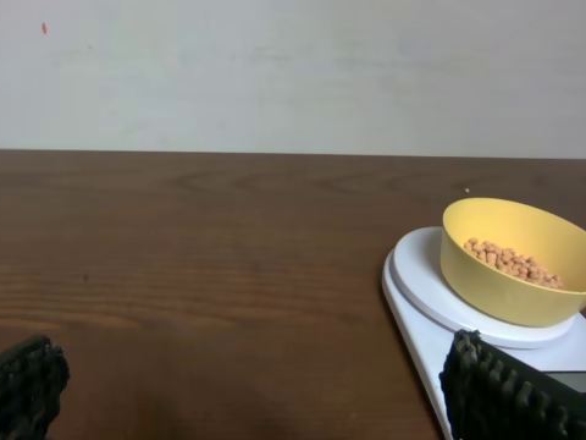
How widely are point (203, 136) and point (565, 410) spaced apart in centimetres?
57.4

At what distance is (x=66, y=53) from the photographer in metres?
0.497

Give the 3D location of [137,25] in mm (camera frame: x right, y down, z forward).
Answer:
(-203, -253, 497)

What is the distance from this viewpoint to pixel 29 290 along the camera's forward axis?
0.319m

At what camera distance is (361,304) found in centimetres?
35.3

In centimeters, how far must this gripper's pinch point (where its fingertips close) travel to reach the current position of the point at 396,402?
21.6

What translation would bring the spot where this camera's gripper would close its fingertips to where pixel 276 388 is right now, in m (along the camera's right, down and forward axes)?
(-0.002, 0.082, 0.178)

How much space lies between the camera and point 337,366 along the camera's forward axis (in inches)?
11.62

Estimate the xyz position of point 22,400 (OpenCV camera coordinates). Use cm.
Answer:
(-5.4, 3.6, 7.4)

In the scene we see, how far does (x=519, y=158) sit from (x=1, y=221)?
0.763m

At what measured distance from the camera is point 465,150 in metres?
0.681

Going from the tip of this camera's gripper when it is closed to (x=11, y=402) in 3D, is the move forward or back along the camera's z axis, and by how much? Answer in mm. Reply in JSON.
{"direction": "back", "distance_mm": 25}

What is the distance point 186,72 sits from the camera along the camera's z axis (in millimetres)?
538

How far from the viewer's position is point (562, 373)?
286 millimetres

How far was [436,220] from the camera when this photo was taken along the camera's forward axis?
49.2 centimetres

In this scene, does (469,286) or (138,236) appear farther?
(138,236)

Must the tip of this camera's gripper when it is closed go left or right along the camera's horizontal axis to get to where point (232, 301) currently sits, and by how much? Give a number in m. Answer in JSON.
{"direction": "left", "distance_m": 0.043}

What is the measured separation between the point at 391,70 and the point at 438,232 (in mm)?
300

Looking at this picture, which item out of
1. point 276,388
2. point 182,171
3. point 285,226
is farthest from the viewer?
point 182,171

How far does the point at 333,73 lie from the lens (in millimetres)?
576

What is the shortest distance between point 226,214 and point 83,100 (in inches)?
11.05

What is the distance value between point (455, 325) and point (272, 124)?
0.400 metres

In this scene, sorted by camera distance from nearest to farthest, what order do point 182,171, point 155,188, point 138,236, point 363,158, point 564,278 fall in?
point 564,278
point 138,236
point 155,188
point 182,171
point 363,158

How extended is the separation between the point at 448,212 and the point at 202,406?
243 millimetres

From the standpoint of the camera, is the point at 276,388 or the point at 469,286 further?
the point at 469,286

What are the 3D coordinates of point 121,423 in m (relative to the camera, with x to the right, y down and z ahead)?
(-0.107, 0.126, 0.236)
